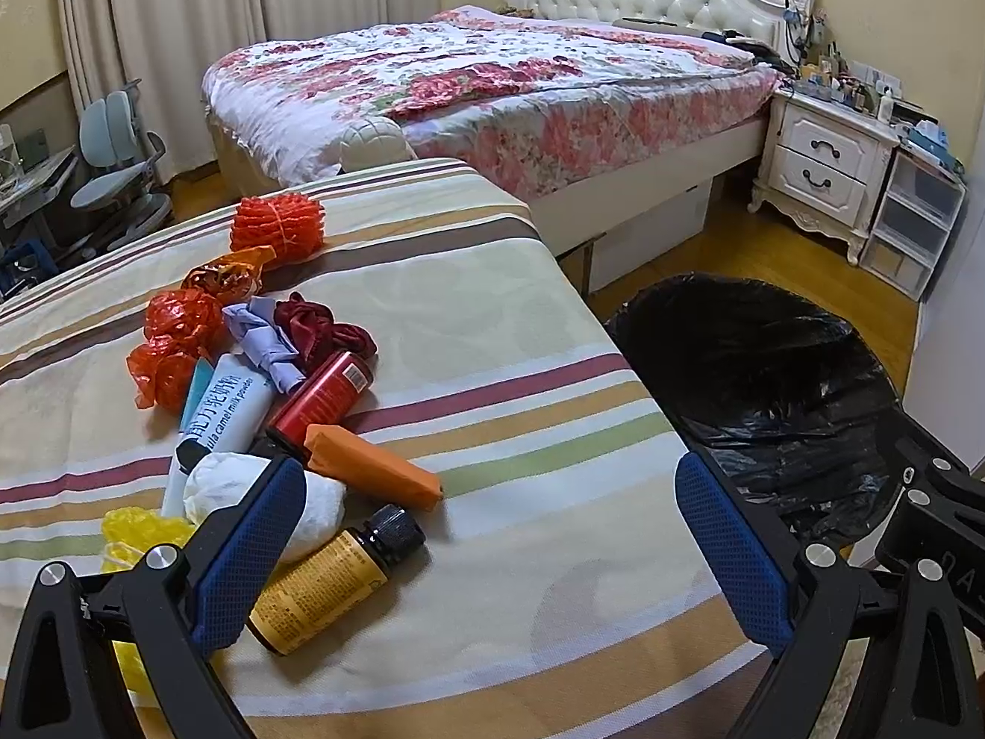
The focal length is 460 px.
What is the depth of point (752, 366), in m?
0.408
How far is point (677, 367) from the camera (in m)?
0.400
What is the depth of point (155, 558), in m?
0.061
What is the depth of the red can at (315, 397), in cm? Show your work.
Actual size ≈ 2.3 cm
Edge pixels: (302, 384), (340, 421)
Apparent size = √((340 - 302)² + (421 - 384)²) = 53 px
Distance = focal length · actual size / apparent size = 460 · 2.3 / 53 = 20.0 cm
